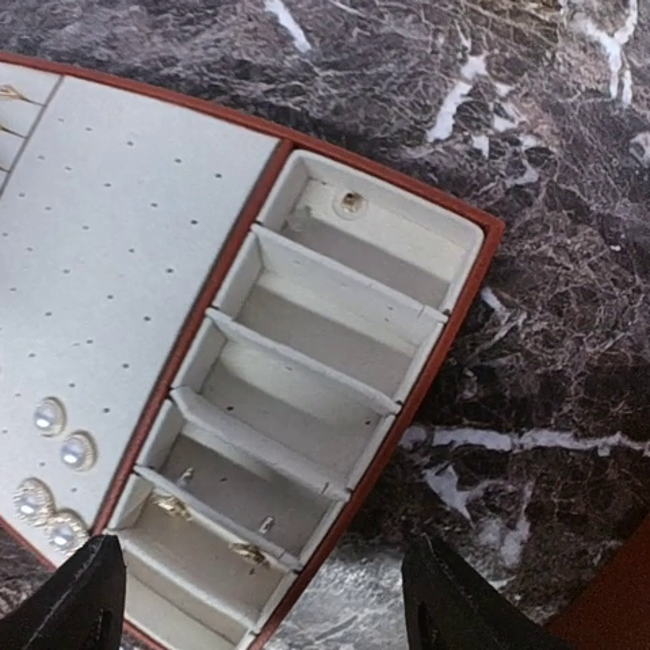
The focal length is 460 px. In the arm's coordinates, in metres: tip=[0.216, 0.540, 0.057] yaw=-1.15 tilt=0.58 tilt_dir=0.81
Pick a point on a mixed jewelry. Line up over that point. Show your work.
Mixed jewelry: at (31, 501)
Spot straight below the gripper: (297, 509)
Gap right in the image ≈ -0.079 m
Gap up in the image ≈ 0.000 m
Image right, in the arm's axes = (cos(yaw), sin(yaw)) = (cos(-1.15), sin(-1.15)) = (0.408, -0.913)
Image up, in the arm's axes = (-sin(yaw), cos(yaw)) = (0.913, 0.408)
Move = gap right * image right + gap up * image up = -0.079 * (0.408, -0.913) + 0.000 * (0.913, 0.408) = (-0.032, 0.072) m
Goal = tip + move = (0.216, 0.540) + (-0.032, 0.072) = (0.184, 0.612) m
Distance to move = sqrt((-0.032)^2 + 0.072^2) = 0.079 m
Lined up before moving (within 0.02 m)? 0.079 >= 0.02, so no
